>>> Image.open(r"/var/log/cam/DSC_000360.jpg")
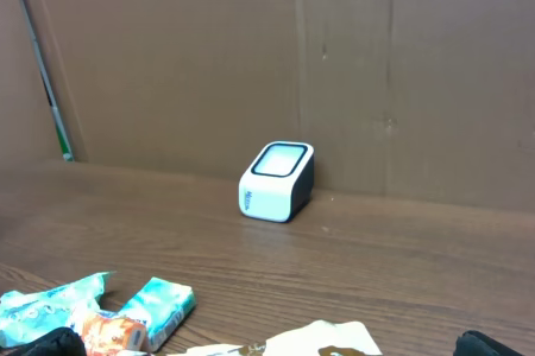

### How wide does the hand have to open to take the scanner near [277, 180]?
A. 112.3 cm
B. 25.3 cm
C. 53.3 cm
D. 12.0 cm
D

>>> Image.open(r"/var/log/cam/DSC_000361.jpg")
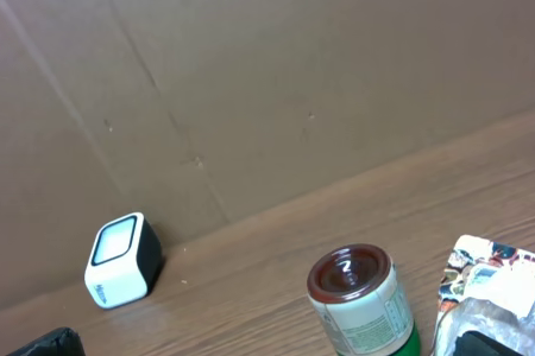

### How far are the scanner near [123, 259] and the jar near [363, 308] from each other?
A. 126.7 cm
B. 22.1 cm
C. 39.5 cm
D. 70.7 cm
C

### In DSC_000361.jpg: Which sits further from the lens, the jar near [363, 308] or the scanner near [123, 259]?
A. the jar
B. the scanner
B

